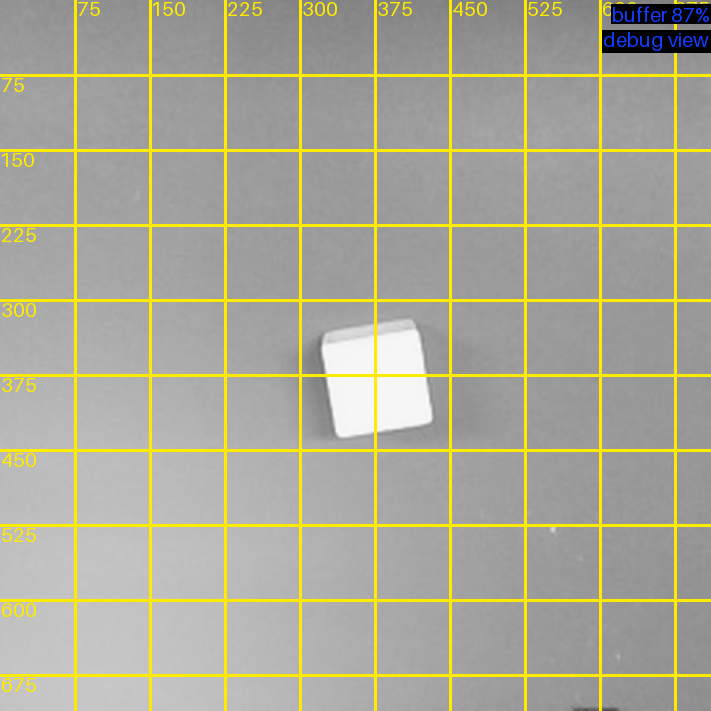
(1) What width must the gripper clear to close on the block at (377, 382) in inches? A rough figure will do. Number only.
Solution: 2
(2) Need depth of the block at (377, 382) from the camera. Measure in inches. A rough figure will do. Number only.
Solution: 21
